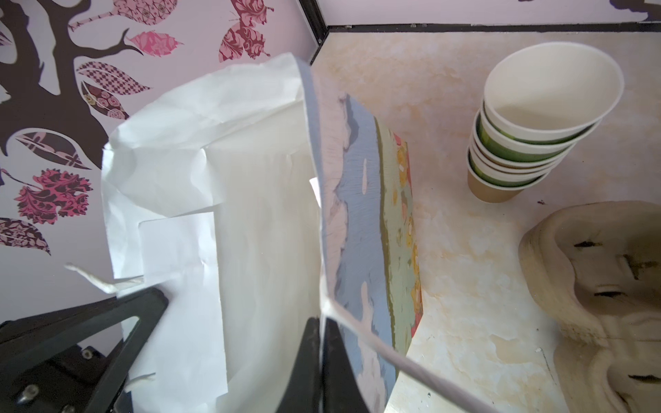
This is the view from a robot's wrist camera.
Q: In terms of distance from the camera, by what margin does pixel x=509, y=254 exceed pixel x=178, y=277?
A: Looks like 7 inches.
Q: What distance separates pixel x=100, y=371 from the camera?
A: That's 6 inches.
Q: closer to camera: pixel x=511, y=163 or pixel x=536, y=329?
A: Closer: pixel x=511, y=163
